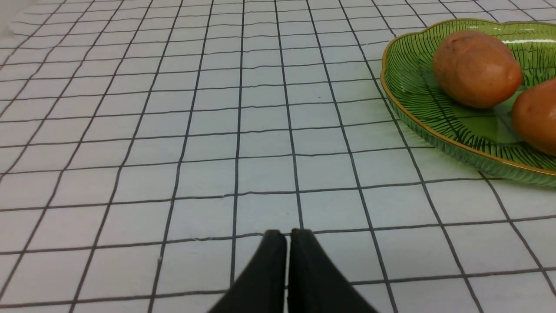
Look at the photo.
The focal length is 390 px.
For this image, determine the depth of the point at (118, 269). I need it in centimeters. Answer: 25.5 cm
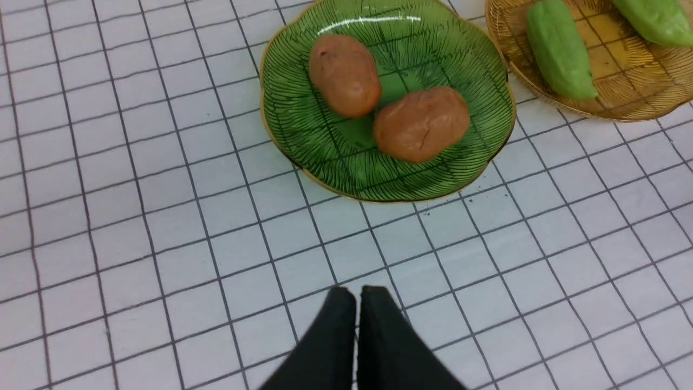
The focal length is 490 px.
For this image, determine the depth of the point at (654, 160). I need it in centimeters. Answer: 50.7 cm
